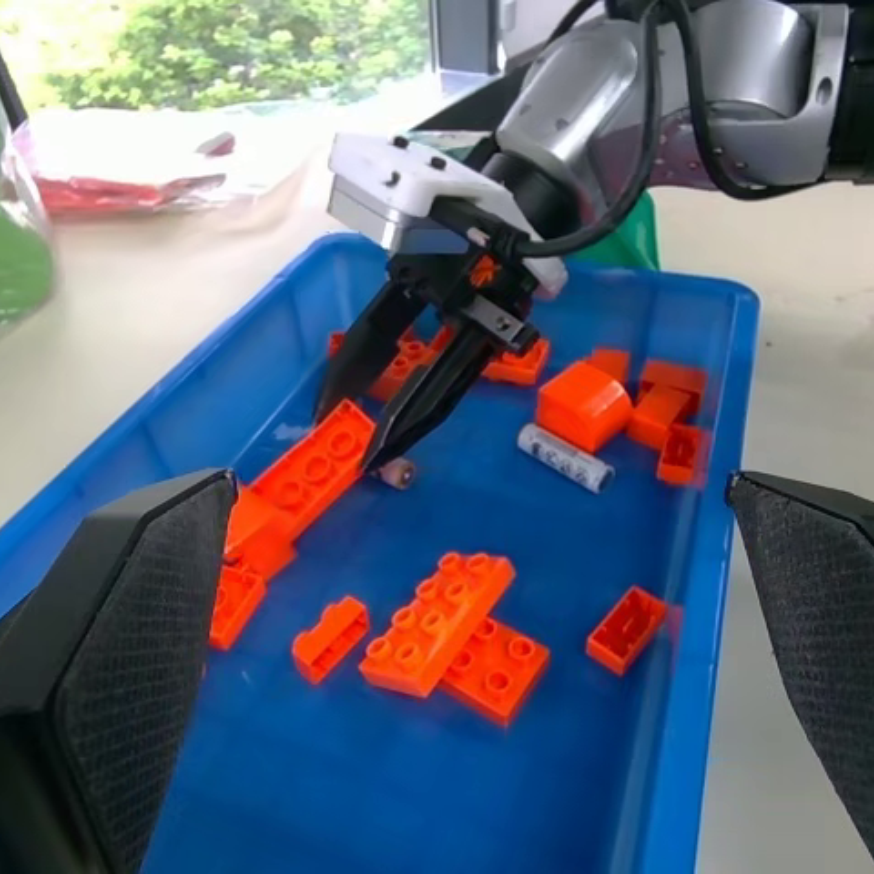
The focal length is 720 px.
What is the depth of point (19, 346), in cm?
46.5
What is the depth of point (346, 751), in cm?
23.5
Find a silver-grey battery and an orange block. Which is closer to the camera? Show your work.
Silver-grey battery: at (539, 445), depth: about 31.7 cm
Orange block: at (406, 660), depth: about 23.3 cm
Depths: 23.3 < 31.7
Closer to the camera: orange block
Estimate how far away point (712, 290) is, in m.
0.33
